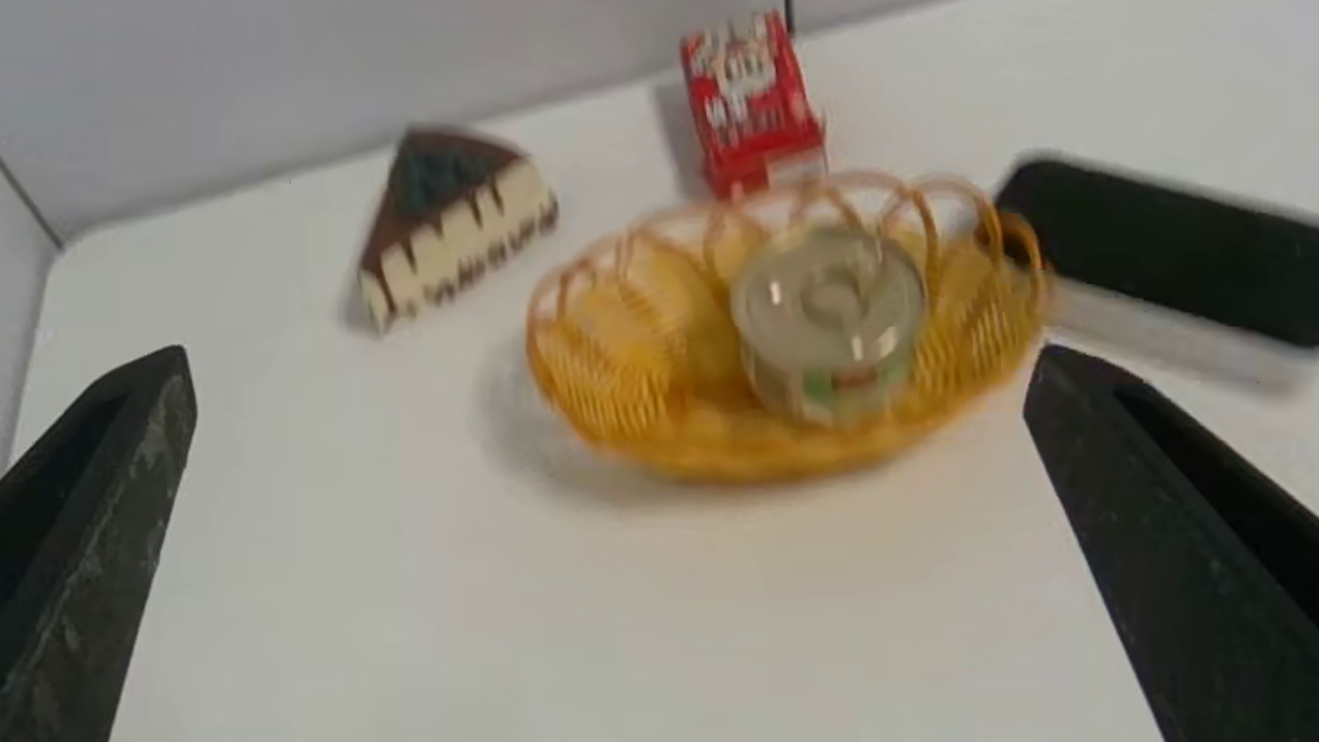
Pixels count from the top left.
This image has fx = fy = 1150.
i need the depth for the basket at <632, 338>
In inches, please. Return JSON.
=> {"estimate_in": 17.2}
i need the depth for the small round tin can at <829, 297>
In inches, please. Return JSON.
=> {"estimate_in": 15.6}
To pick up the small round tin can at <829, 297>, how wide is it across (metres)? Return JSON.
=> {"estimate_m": 0.064}
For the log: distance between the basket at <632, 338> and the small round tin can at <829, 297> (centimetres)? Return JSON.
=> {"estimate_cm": 7.6}
